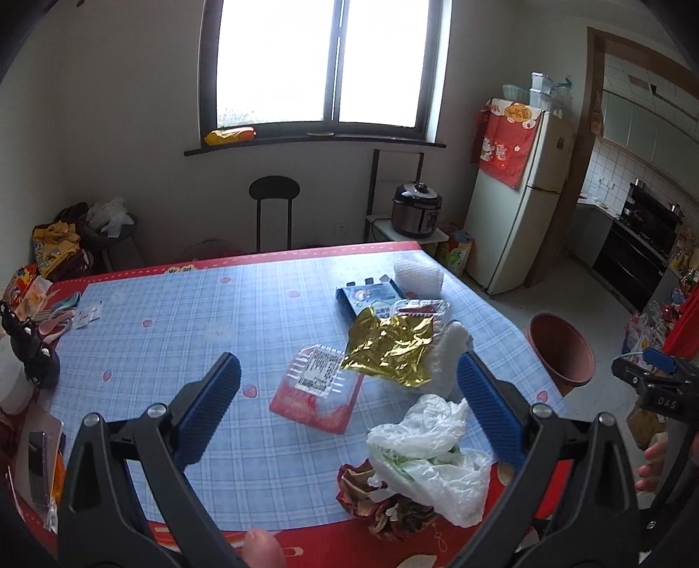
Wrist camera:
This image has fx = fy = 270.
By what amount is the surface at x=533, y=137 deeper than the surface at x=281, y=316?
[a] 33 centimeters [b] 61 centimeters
b
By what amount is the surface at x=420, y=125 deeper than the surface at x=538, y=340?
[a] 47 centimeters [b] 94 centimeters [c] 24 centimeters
b
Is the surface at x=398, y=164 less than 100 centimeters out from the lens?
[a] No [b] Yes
a
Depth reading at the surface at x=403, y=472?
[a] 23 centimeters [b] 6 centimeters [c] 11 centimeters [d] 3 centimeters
a
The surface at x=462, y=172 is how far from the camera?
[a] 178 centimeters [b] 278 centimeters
a
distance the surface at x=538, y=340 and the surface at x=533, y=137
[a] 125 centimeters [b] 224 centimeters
a
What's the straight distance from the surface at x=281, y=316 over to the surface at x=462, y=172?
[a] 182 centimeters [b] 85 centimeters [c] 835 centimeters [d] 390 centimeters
a
